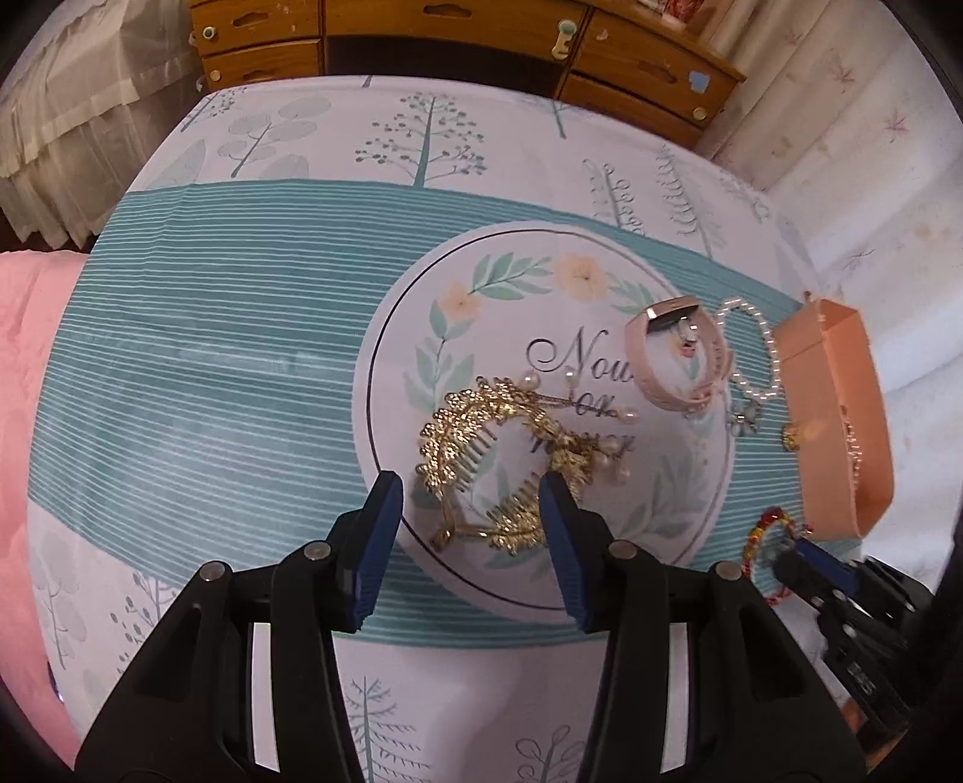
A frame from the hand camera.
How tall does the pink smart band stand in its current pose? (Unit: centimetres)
2.4 centimeters.

